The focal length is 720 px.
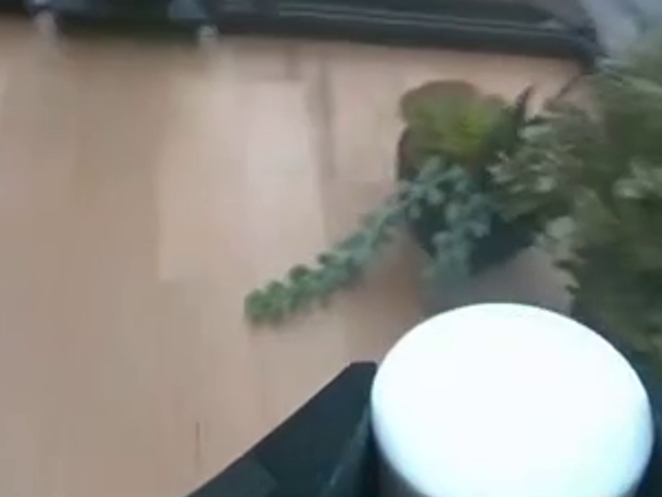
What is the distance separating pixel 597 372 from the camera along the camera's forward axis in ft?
0.294

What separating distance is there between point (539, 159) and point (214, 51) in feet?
1.084

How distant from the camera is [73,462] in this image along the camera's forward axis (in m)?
0.317

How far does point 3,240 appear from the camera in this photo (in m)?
0.397

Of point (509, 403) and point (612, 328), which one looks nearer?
point (509, 403)

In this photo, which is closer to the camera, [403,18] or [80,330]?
[80,330]

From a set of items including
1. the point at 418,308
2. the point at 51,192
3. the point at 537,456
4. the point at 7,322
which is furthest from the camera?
the point at 51,192

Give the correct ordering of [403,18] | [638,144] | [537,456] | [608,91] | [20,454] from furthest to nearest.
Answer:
1. [403,18]
2. [20,454]
3. [608,91]
4. [638,144]
5. [537,456]

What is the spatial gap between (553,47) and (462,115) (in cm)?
25.3

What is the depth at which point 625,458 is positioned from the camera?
80mm

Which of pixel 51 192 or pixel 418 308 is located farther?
pixel 51 192

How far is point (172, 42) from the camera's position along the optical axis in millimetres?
543

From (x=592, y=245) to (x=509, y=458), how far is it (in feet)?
0.593

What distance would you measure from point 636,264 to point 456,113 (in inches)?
6.95

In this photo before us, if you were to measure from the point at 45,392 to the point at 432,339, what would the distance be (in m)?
0.286

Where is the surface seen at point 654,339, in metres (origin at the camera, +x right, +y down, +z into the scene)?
(0.111, 0.031, 0.232)

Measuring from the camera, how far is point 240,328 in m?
0.374

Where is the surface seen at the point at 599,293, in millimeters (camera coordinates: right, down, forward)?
(97, 16, 248)

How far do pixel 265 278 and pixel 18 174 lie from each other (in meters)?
0.155

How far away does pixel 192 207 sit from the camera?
0.430 m

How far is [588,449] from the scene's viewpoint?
8.1 cm

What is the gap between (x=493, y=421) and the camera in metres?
0.084

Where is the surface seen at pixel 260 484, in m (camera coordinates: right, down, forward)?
(-0.007, 0.023, 0.068)
